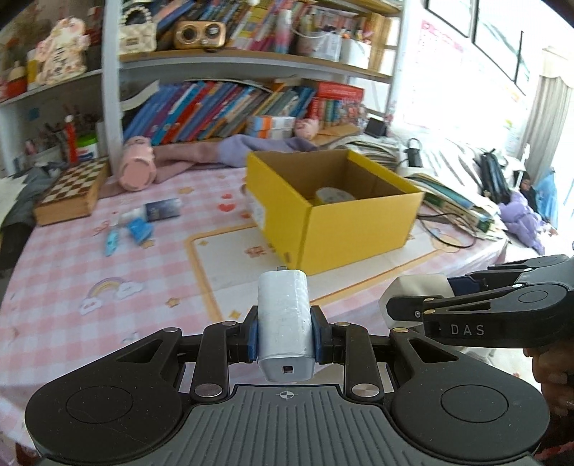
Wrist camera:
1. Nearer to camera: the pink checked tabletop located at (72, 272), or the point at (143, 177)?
The pink checked tabletop located at (72, 272) is nearer.
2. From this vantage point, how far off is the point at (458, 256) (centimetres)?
49.0 centimetres or so.
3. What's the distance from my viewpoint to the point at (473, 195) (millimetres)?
About 642 millimetres.
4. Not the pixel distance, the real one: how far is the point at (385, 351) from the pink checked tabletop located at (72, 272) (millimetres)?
About 452 millimetres apart.
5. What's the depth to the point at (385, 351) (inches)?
It's 3.5 inches away.
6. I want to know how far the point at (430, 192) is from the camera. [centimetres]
Its depth is about 64.2 centimetres.
